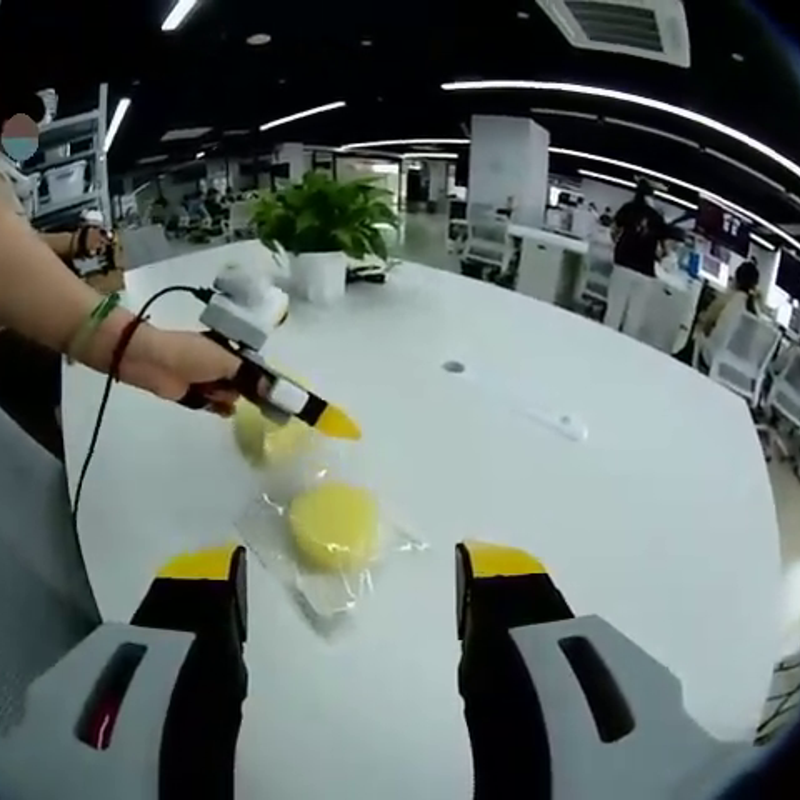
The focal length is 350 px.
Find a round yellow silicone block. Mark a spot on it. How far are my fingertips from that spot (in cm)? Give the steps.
Where the fingertips would meet: at (379, 538), depth: about 12.8 cm
Round yellow silicone block: at (335, 515), depth: about 29.9 cm
Ahead = object depth - fingertip depth = 29.9 - 12.8 = 17.1 cm
Right of the fingertips: about -2.4 cm
Down from the fingertips: about 5.2 cm
Distance = sqrt(ahead^2 + right^2 + down^2) = sqrt(17.1^2 + (-2.4)^2 + 5.2^2) = 18.0 cm
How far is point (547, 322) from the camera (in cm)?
79.6
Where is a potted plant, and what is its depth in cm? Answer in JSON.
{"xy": [324, 220], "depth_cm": 73.7}
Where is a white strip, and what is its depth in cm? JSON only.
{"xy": [332, 107], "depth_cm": 424.9}
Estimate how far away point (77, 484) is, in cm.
34.8
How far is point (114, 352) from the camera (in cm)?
25.7
